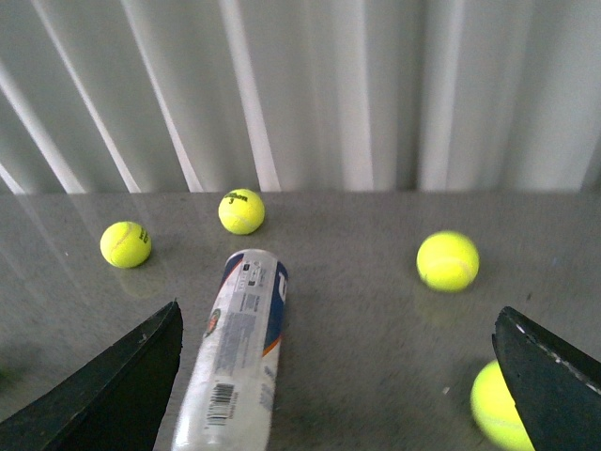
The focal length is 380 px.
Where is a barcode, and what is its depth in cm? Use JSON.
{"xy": [218, 412], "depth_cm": 28.7}
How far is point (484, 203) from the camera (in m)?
0.574
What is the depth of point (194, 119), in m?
0.633
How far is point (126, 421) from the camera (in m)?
0.074
